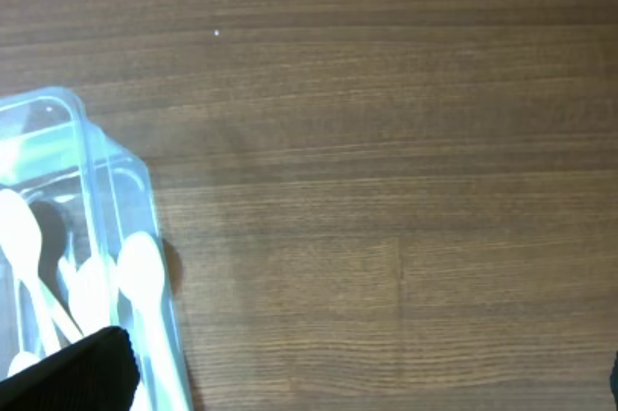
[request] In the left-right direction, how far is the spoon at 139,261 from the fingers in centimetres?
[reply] left 16.4 cm
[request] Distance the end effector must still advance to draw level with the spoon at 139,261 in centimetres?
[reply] about 21.3 cm
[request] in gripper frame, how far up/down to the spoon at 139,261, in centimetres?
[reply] down 12.6 cm
